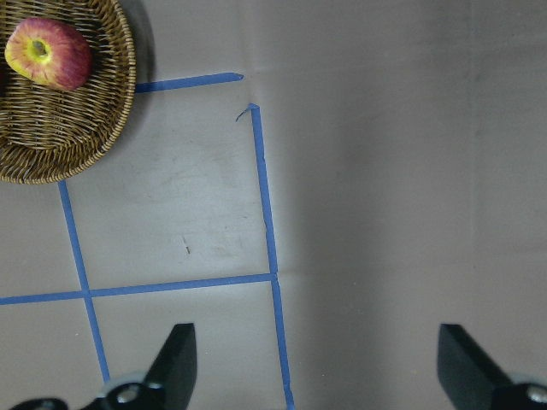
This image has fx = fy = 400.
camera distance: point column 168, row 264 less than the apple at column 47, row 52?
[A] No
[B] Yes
[A] No

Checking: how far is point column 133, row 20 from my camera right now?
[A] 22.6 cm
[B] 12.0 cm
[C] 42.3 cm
[C] 42.3 cm

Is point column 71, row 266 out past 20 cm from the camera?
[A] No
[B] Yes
[B] Yes

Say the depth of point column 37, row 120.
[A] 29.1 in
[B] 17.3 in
[B] 17.3 in

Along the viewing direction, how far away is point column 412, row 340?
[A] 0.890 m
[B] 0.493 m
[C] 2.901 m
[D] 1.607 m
[B] 0.493 m

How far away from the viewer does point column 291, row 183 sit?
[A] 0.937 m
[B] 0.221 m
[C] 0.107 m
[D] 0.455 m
[D] 0.455 m

